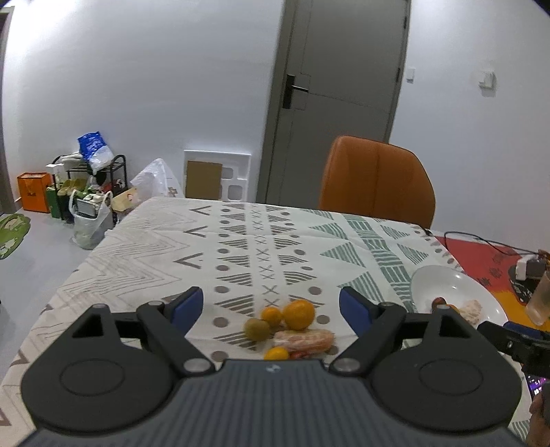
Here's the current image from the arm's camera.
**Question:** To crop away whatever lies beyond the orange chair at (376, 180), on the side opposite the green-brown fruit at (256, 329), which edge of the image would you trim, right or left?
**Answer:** Right.

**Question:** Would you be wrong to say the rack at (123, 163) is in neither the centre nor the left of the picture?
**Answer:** Yes.

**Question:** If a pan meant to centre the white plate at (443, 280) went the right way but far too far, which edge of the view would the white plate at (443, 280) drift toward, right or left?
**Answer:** Left.

